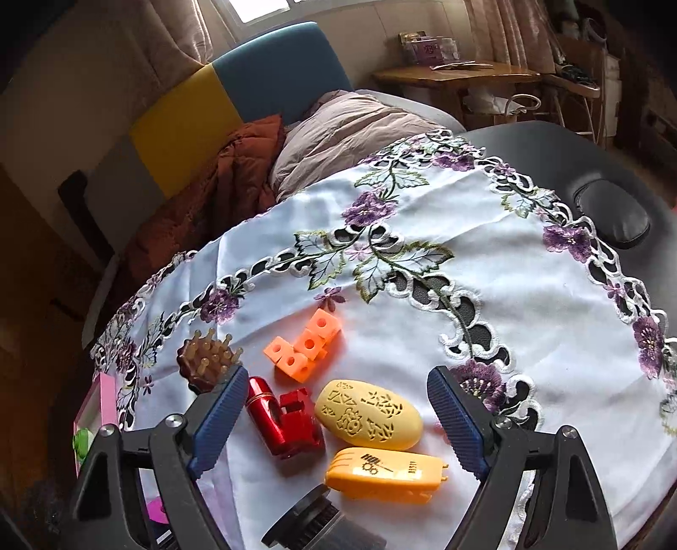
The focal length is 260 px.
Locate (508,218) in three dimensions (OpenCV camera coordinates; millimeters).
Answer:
(176, -80, 216)

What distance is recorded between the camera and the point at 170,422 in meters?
0.07

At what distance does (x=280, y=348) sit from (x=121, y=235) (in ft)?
3.36

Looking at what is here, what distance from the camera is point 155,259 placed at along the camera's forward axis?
53.8 cm

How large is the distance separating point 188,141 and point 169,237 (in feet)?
1.20

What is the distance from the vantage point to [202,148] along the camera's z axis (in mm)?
667

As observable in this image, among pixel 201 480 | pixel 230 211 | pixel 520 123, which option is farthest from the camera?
pixel 230 211

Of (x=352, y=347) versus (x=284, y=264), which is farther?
(x=284, y=264)

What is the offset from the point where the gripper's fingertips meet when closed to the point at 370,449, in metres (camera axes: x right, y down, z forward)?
(0.019, 0.055, 0.007)

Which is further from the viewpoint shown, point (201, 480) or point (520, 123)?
point (520, 123)

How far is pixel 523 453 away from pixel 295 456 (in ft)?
0.53

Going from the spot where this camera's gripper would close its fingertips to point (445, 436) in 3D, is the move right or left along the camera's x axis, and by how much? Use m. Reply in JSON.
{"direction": "right", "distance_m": 0.070}

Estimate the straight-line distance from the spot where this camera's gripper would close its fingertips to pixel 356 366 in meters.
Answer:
0.07

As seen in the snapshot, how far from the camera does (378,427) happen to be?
5.51 inches

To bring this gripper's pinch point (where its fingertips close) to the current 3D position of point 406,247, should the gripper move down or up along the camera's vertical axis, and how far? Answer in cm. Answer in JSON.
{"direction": "up", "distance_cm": 8.3}

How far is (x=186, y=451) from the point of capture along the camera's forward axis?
0.200ft

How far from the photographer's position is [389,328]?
0.20 meters

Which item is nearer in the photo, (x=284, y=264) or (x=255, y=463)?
(x=255, y=463)

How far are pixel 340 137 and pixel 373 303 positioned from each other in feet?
1.26

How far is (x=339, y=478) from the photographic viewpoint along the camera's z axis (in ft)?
0.40

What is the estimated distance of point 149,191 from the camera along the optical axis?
698 millimetres

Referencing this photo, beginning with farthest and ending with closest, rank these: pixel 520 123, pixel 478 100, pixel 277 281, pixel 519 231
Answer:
pixel 478 100 > pixel 520 123 > pixel 277 281 > pixel 519 231

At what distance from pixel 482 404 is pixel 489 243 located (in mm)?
181

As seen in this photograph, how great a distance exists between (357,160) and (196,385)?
42.0cm

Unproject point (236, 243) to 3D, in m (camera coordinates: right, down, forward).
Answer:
(-0.145, -0.076, 0.351)

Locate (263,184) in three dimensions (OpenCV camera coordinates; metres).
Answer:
(-0.166, -0.253, 0.535)

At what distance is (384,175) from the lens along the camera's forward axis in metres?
0.32
